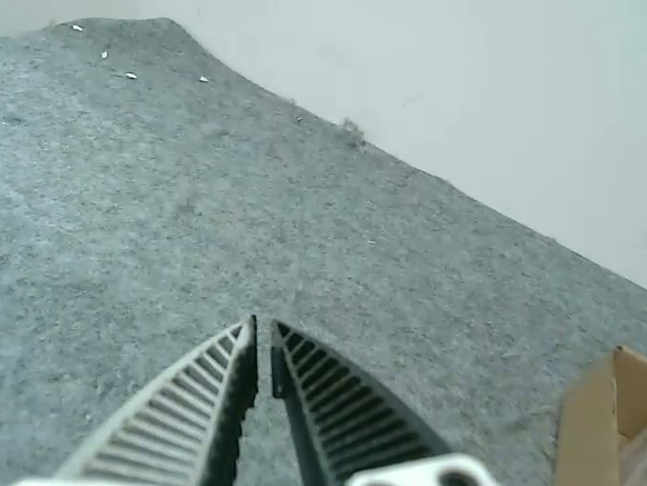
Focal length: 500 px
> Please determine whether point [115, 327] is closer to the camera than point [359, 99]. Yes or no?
Yes.
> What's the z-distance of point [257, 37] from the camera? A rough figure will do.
About 50 centimetres.
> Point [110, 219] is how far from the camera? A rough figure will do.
About 26 centimetres.
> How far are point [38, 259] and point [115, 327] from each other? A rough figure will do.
About 5 centimetres.
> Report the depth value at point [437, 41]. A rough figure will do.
About 45 centimetres.
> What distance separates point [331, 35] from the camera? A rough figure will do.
About 49 centimetres.
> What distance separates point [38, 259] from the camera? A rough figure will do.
About 23 centimetres.
